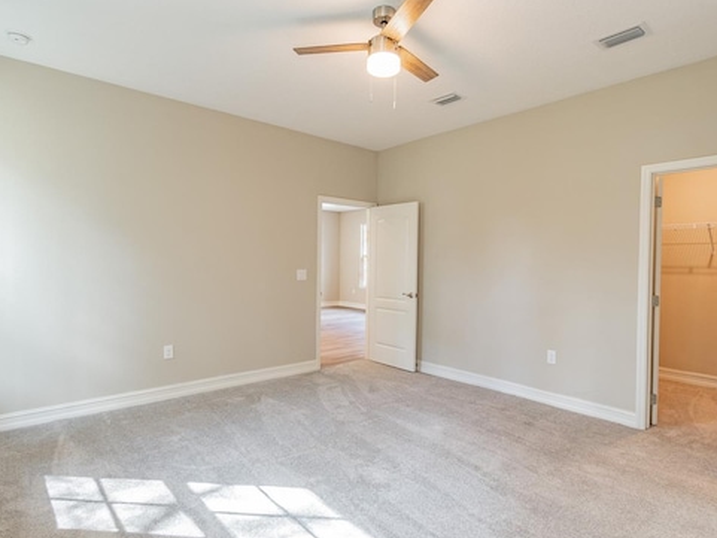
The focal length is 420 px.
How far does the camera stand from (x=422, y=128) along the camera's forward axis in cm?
472

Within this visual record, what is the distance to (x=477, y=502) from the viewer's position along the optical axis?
7.46ft

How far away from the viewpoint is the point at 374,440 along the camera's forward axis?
3.10 metres

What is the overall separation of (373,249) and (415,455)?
314 cm

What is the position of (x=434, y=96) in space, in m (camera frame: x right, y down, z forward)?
(0.70, -1.58, 3.81)

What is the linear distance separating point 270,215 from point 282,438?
2473 mm

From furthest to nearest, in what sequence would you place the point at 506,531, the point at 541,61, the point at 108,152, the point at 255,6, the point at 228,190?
1. the point at 228,190
2. the point at 108,152
3. the point at 541,61
4. the point at 255,6
5. the point at 506,531

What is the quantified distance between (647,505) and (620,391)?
1.37 m

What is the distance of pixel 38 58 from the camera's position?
10.8ft

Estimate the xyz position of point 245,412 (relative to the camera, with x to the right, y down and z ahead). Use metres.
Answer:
(-0.99, 1.26, 3.67)

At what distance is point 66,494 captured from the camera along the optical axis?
7.84 ft

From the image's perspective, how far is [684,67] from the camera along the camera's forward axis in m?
3.09

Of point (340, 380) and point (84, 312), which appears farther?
point (340, 380)

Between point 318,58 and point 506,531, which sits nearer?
point 506,531

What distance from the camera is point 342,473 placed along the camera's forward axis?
2.62 metres

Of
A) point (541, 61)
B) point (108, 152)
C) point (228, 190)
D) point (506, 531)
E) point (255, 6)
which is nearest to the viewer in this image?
point (506, 531)

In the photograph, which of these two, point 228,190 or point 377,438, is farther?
point 228,190

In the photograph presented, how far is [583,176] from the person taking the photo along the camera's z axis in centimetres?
368

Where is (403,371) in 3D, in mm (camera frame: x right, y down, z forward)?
(556, 1263, 5064)

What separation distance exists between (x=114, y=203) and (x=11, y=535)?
254 centimetres

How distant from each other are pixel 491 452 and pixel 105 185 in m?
3.78

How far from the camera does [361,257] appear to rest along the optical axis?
11.2 meters

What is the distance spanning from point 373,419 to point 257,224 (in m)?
2.40
